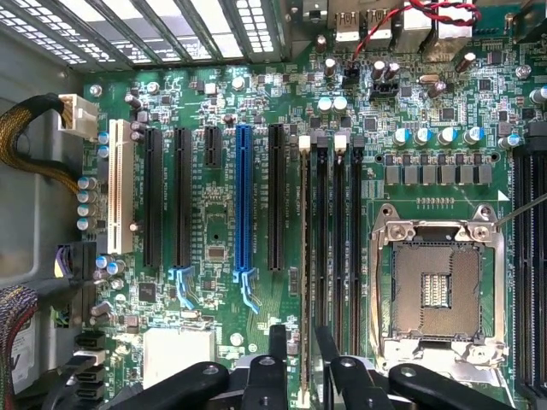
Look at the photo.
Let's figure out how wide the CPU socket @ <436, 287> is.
4.8 cm.
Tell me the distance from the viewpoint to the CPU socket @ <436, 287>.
20.1 cm.
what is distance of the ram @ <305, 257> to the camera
20.9 cm.
